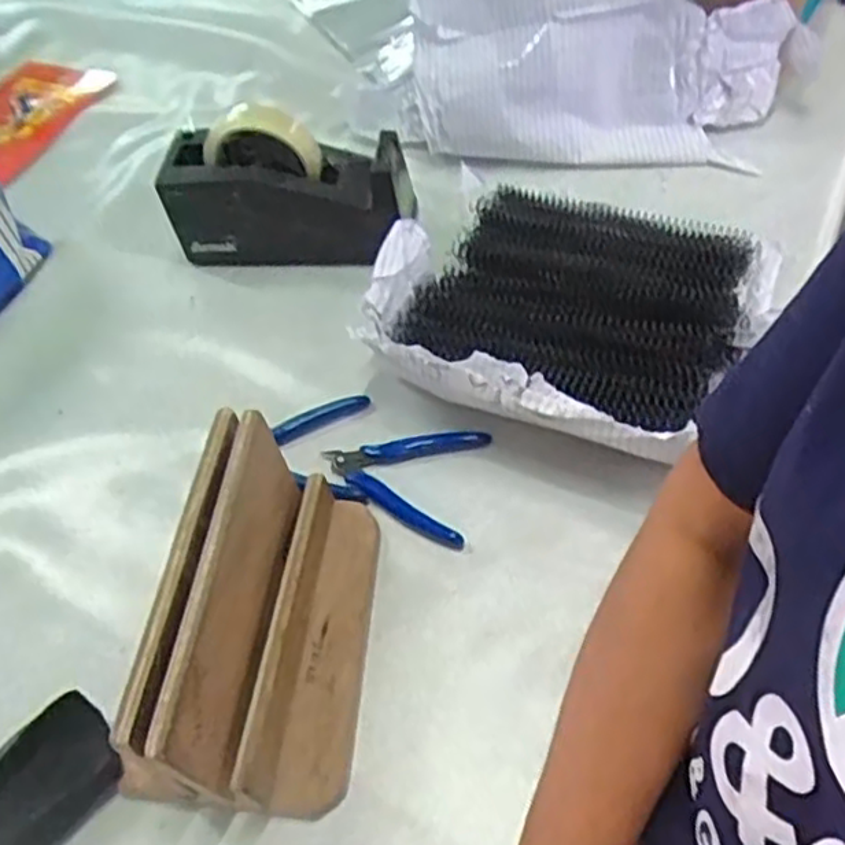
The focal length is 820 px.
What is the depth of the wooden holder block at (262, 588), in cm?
47.8
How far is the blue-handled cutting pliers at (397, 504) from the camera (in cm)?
58.6
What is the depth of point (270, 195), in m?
0.65
